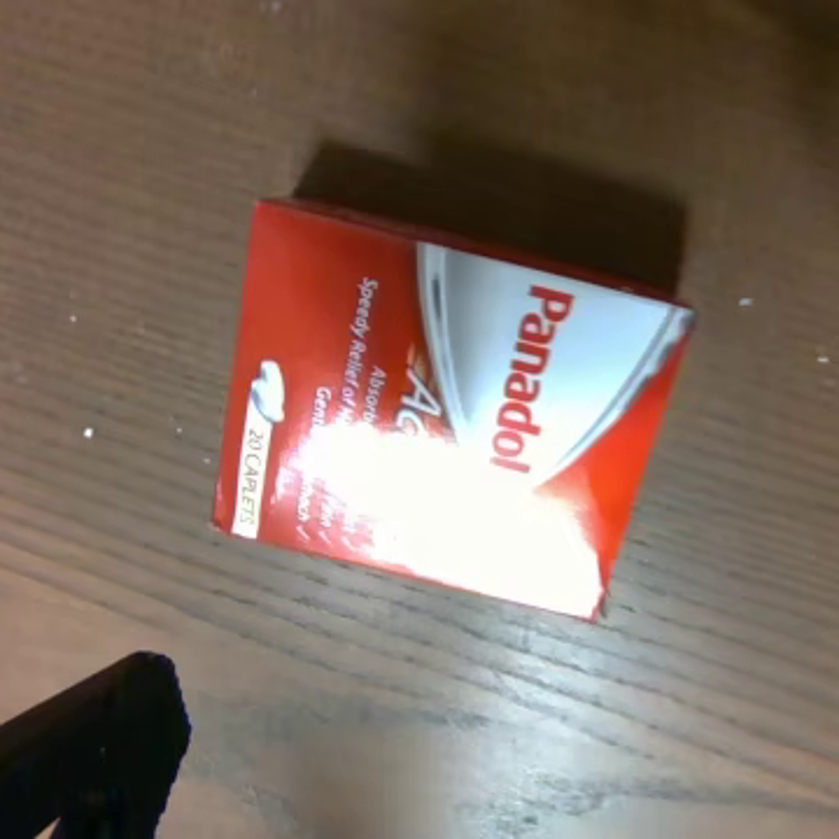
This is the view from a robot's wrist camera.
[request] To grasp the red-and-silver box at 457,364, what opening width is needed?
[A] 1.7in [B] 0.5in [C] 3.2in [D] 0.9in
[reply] C
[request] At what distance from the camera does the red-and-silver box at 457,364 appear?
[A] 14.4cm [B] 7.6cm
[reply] A
